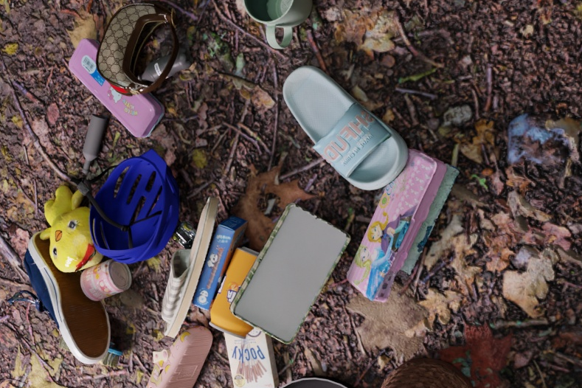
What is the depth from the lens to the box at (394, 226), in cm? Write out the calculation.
Opposite edges: (432, 158), (365, 297)
Actual size across the view ≈ 23.7 cm
Apparent size = sqrt((432 - 365)^2 + (297 - 158)^2) = 154 px
Focal length ≈ 680 px
Depth = focal length * actual size / apparent size = 680 * 23.7 / 154 = 104.6 cm
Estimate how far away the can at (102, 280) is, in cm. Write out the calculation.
Opposite edges: (81, 289), (129, 270)
Actual size across the view ≈ 9.9 cm
Apparent size = sqrt((129 - 81)^2 + (289 - 270)^2) = 52 px
Depth = focal length * actual size / apparent size = 680 * 9.9 / 52 = 129.5 cm
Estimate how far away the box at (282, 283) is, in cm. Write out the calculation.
Opposite edges: (321, 218), (258, 328)
Actual size across the view ≈ 20.1 cm
Apparent size = sqrt((321 - 258)^2 + (328 - 218)^2) = 127 px
Depth = focal length * actual size / apparent size = 680 * 20.1 / 127 = 107.6 cm
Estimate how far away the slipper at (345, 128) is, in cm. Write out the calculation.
Opposite edges: (283, 82), (397, 176)
Actual size across the view ≈ 22.4 cm
Apparent size = sqrt((397 - 283)^2 + (176 - 82)^2) = 148 px
Depth = focal length * actual size / apparent size = 680 * 22.4 / 148 = 102.9 cm
